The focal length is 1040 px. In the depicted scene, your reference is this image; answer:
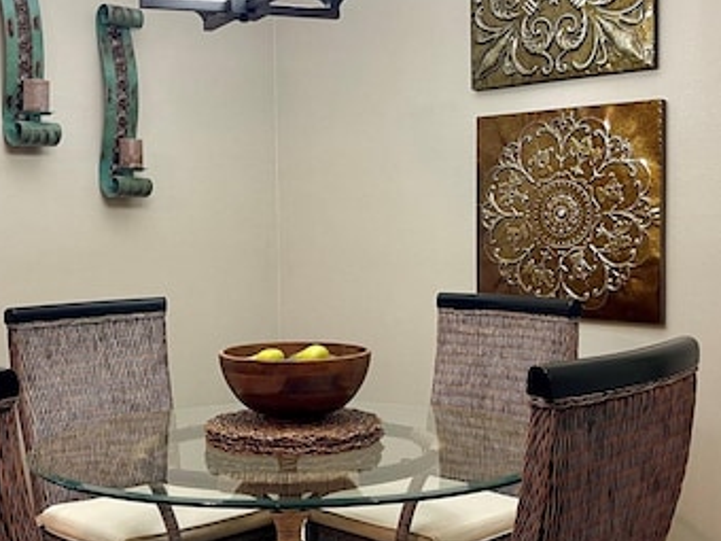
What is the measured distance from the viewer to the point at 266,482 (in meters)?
1.83

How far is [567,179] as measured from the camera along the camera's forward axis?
303 centimetres

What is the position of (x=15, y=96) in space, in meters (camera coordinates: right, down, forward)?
(-1.03, -0.52, 3.07)

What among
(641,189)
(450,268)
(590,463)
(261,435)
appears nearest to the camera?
(590,463)

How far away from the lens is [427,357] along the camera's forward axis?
350 centimetres

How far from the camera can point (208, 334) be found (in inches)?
147

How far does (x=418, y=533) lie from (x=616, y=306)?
0.97 meters

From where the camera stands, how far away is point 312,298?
3.85 metres

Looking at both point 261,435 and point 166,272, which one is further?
point 166,272

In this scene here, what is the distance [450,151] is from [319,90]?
2.18 feet

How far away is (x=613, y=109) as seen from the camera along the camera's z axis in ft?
9.59

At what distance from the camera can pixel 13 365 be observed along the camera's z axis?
2.59 metres

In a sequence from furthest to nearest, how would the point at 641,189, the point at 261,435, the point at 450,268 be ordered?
the point at 450,268, the point at 641,189, the point at 261,435

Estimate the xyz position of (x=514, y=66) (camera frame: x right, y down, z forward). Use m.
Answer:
(0.46, -0.62, 3.14)

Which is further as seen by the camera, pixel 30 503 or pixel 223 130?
pixel 223 130

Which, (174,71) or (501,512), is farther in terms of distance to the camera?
(174,71)

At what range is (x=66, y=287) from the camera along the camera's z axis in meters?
3.28

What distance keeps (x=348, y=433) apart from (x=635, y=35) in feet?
4.75

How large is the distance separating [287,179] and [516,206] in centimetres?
108

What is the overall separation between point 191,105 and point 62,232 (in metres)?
0.70

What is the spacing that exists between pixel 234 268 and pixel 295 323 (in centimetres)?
32

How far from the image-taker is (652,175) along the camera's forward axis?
2855 mm

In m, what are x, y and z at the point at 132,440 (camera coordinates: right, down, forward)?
(-0.49, 0.37, 2.24)
